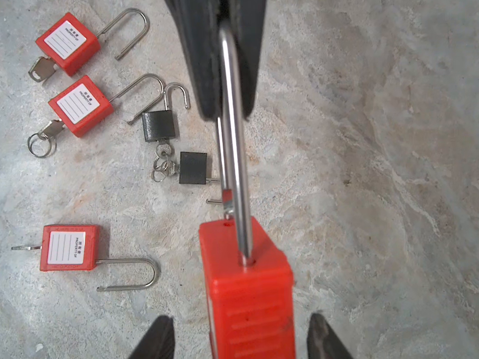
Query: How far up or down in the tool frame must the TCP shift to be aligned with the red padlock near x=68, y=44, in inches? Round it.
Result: Up by 2 in
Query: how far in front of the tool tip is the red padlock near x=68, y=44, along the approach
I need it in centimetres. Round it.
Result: 26 cm
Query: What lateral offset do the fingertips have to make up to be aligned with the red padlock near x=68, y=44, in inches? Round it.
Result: Left by 6 in
